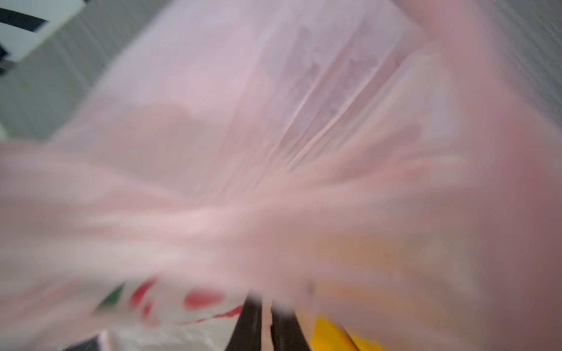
(1) Give me the depth of the spot at (155, 93).
Solution: 209 millimeters
(2) Depth of the spot at (187, 23) from the viewer?
Solution: 212 millimeters
(3) Could you estimate how far the spot at (117, 107) is from the camera?
Solution: 213 millimeters
(4) Tell me the distance between the camera and the spot at (114, 87).
Solution: 215 millimeters
(5) How far does the camera sit from the spot at (111, 34)?
Solution: 219 millimeters
(6) Give the depth of the spot at (196, 12) relative to the camera.
Solution: 211 millimeters
